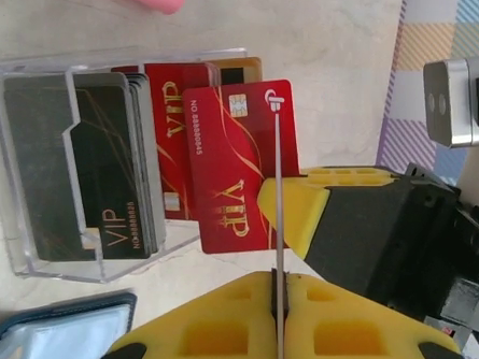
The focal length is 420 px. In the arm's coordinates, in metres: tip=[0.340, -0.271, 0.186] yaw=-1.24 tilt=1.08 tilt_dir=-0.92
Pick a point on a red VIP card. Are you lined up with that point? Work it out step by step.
Red VIP card: pixel (225, 170)
Where the gripper would land, going straight down: left of the picture
Offset right in the picture ≈ 0.092 m
Offset up in the picture ≈ -0.002 m
Picture right, in the arm's axes = (cos(yaw), sin(yaw)) = (cos(-1.24), sin(-1.24)) = (0.325, -0.946)
Picture up, in the arm's axes = (-sin(yaw), cos(yaw)) = (0.946, 0.325)
Move = offset right × picture right + offset up × picture up = 0.092 × (0.325, -0.946) + (-0.002) × (0.946, 0.325) = (0.028, -0.088) m
Goal = tip + move = (0.340, -0.271) + (0.028, -0.088) = (0.368, -0.359) m
Distance to move = √(0.028² + (-0.088)²) = 0.092 m
Lined up (within 0.02 m)? 0.092 ≥ 0.02, so no
